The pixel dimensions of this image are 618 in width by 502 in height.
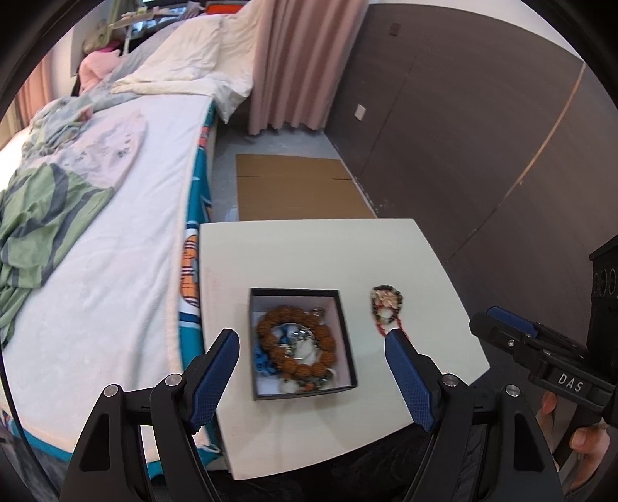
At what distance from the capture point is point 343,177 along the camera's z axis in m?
1.37

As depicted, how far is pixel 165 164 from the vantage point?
420 mm

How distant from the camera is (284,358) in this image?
247 millimetres

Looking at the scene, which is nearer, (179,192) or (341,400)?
(341,400)

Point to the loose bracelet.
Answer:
(386, 307)

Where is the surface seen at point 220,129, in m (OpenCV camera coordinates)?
(-0.638, -0.983, 1.394)

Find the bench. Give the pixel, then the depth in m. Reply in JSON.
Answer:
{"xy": [309, 255], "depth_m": 0.376}

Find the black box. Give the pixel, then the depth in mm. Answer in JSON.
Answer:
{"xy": [303, 343], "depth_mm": 276}

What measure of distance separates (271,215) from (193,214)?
68.9cm

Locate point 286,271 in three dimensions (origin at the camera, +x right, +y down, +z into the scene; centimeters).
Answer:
(-3.6, 0.5, 34.7)

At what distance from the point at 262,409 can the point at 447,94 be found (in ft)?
3.67

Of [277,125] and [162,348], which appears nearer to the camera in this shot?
[162,348]

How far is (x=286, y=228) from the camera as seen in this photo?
397mm

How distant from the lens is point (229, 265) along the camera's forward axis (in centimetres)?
32.7

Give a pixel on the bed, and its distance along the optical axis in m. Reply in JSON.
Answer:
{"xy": [116, 251], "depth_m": 0.279}

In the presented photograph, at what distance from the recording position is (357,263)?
39.1cm

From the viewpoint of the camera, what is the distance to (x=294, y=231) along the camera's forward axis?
396mm

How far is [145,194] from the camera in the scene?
35.7 cm

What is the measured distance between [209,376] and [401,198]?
1112mm

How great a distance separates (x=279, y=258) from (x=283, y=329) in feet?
0.39

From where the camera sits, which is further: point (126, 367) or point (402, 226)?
point (402, 226)
